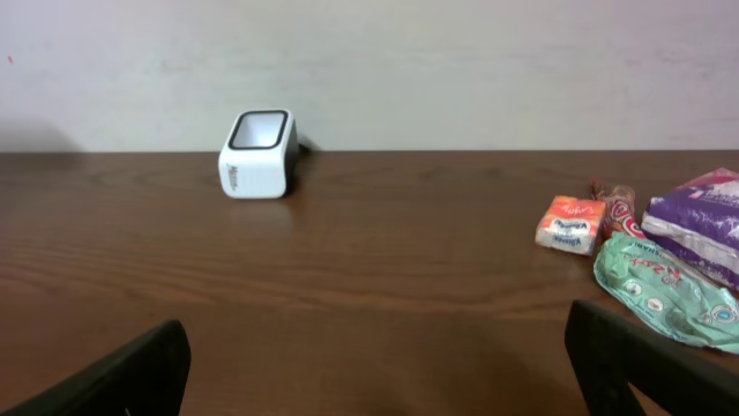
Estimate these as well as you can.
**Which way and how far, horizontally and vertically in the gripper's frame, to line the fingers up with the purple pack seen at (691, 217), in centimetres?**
29.0 centimetres right / 7.6 centimetres down

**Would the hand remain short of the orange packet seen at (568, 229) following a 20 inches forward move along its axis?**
No

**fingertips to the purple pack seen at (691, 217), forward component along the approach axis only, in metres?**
0.230 metres

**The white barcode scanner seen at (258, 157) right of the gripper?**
No

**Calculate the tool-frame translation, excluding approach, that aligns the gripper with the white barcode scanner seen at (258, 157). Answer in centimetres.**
14.0 centimetres left / 7.0 centimetres down

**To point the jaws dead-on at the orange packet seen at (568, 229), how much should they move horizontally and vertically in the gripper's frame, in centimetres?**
19.5 centimetres right / 10.0 centimetres down

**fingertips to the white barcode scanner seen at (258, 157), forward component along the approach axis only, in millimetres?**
387 millimetres

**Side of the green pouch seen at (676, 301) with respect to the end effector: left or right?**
Right

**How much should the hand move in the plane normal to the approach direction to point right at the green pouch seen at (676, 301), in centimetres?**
23.4 centimetres right / 11.1 centimetres down

